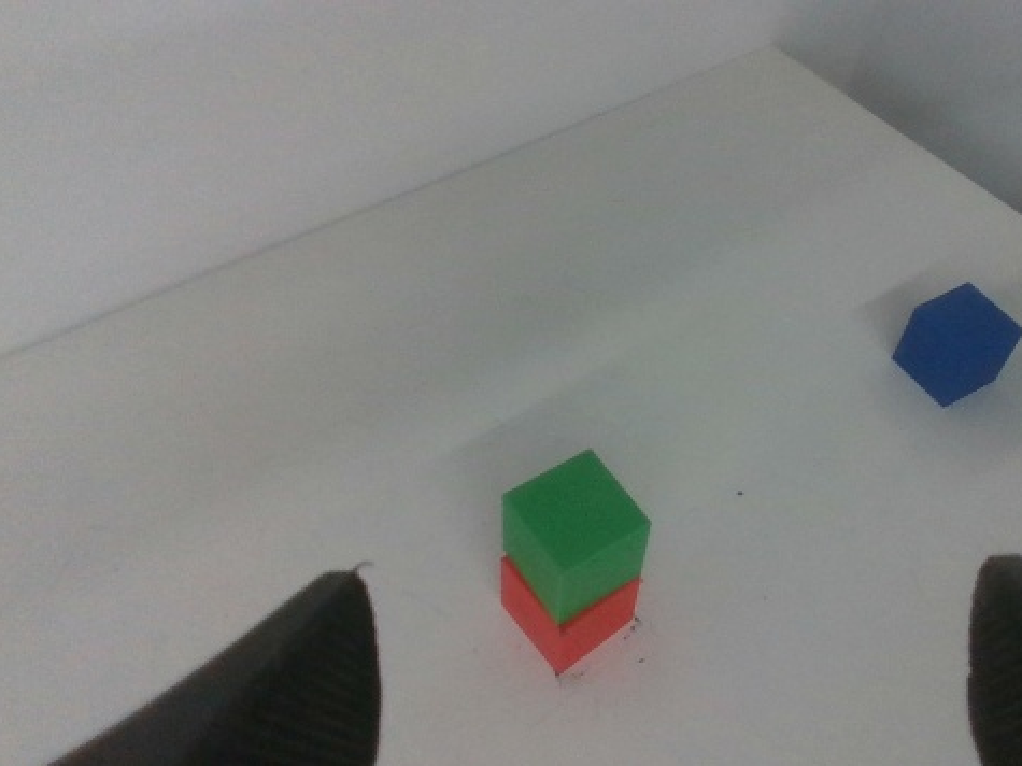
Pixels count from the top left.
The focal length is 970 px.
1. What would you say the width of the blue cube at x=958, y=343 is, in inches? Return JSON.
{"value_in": 2.8}
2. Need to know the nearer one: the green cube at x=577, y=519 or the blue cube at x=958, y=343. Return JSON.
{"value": "green cube"}
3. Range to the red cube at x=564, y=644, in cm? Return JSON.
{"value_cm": 48.1}
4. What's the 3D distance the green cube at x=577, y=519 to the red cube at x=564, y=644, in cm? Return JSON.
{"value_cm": 8.2}
